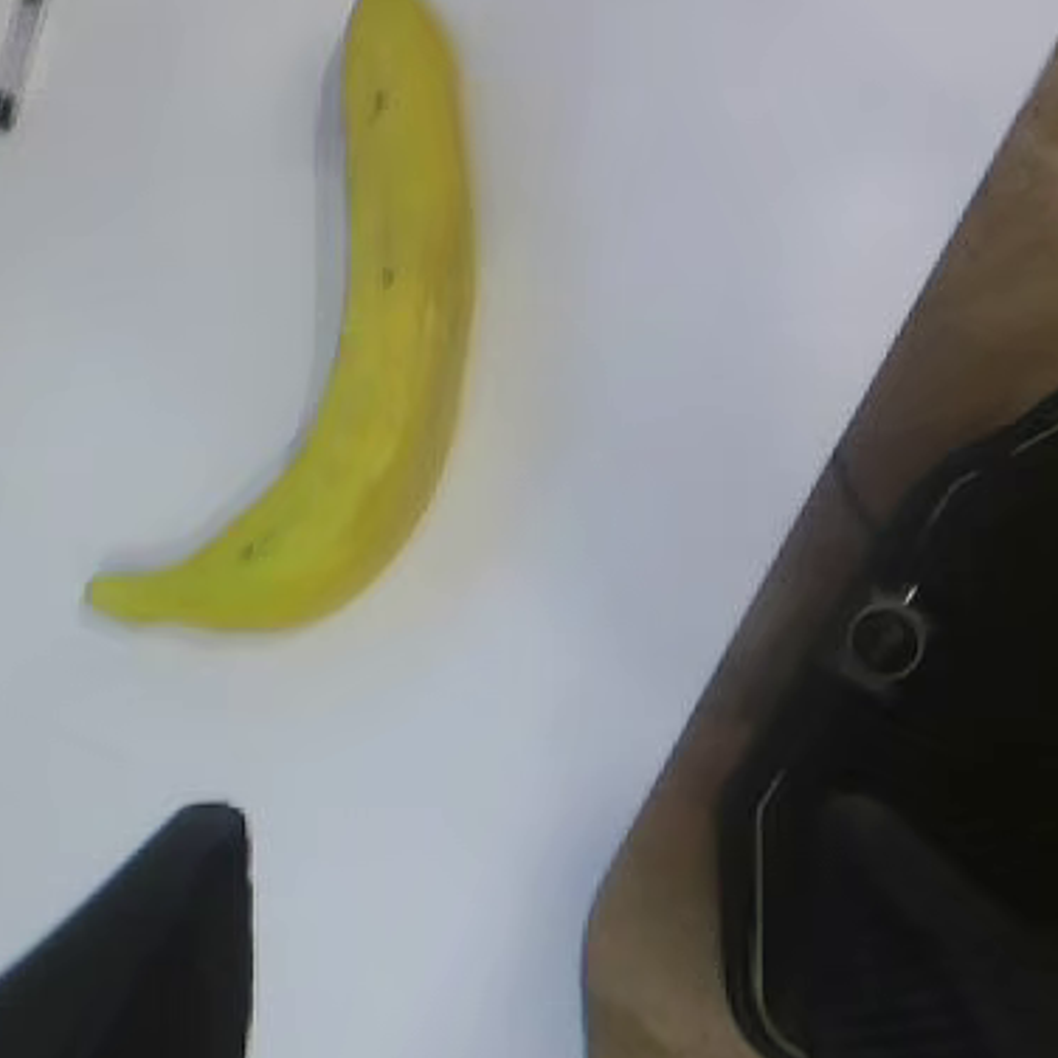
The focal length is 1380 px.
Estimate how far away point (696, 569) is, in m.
0.386
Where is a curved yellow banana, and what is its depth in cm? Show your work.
Location: (339, 513)
Endpoints: (220, 629), (459, 106)
Apparent size = sqrt((459 - 220)^2 + (629 - 106)^2) = 575 px
True size ≈ 15.7 cm
Depth = focal length * true size / apparent size = 1380 * 15.7 / 575 = 37.7 cm
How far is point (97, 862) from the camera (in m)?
0.397
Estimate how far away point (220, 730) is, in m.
0.397
